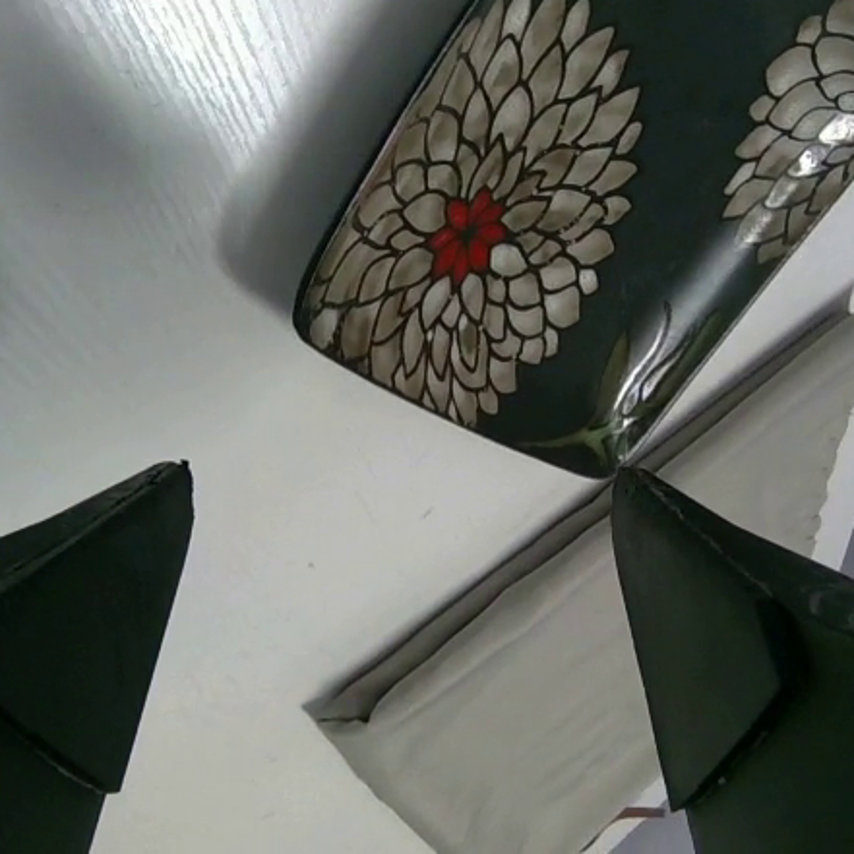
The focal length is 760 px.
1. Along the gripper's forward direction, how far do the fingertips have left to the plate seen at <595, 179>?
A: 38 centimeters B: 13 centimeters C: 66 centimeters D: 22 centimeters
B
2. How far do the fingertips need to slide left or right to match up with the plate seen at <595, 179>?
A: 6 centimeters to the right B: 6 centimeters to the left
A
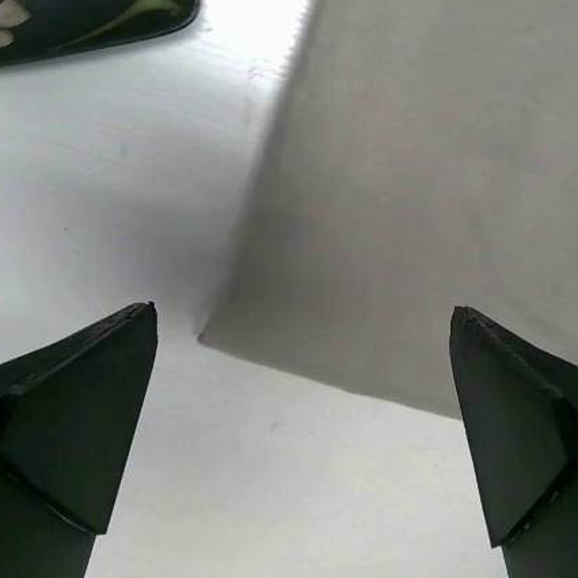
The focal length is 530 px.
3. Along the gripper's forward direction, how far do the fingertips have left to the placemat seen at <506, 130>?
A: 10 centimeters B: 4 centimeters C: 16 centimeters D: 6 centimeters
C
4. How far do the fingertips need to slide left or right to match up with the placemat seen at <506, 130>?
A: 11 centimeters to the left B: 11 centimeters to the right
B
